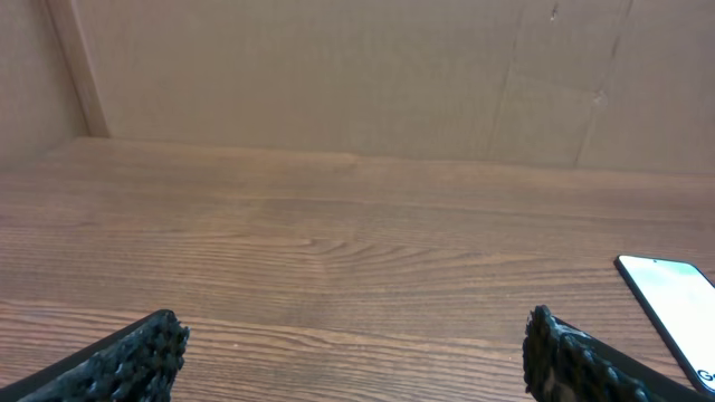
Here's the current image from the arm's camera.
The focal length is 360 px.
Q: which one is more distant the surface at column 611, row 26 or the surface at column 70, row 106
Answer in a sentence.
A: Looking at the surface at column 611, row 26 and the surface at column 70, row 106, the one further back is the surface at column 70, row 106.
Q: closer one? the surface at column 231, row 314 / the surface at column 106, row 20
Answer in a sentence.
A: In the depth comparison of the surface at column 231, row 314 and the surface at column 106, row 20, the closer one is the surface at column 231, row 314.
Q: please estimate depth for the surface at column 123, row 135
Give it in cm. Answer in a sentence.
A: The range from the camera to the surface at column 123, row 135 is 64.8 centimetres.
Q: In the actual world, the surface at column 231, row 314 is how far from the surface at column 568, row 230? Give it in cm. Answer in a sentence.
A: The segment joining the surface at column 231, row 314 and the surface at column 568, row 230 has a length of 38.7 centimetres.
